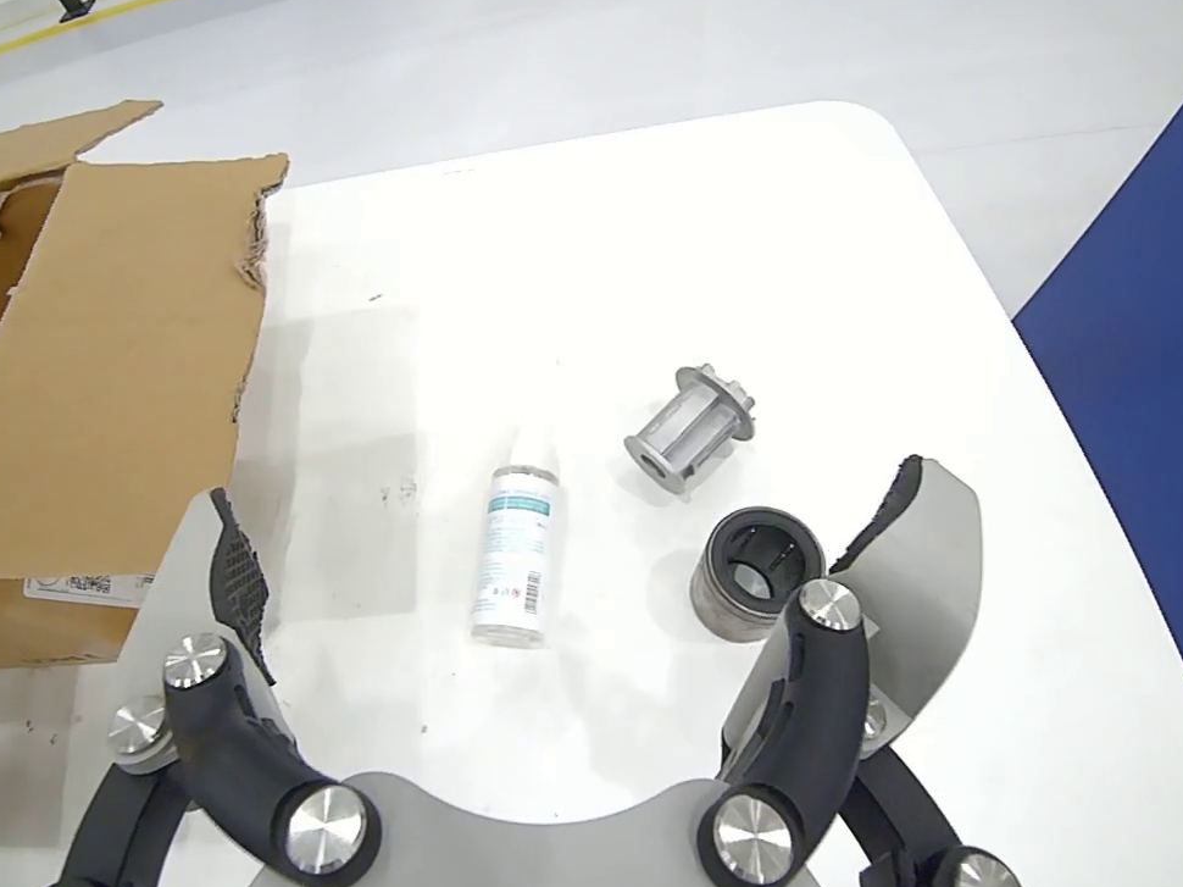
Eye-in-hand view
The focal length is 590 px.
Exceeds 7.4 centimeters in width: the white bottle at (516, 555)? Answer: no
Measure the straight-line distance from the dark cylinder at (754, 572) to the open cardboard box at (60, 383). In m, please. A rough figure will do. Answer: Somewhere around 0.32 meters.
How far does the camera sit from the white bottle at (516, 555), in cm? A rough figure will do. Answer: The depth is 31 centimeters.
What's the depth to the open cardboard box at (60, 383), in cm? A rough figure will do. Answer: About 24 centimeters.
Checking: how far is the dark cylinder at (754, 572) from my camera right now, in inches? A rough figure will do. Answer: The camera is 11 inches from the dark cylinder at (754, 572).
